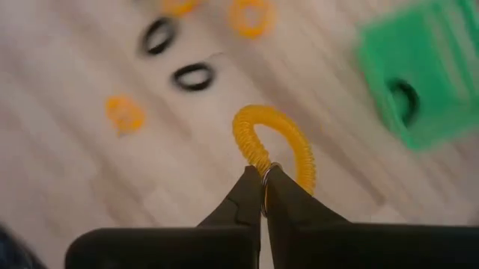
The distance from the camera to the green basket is 31 cm.
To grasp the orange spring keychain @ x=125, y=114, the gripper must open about 5 cm.
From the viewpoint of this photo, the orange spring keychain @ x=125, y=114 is 35 cm away.
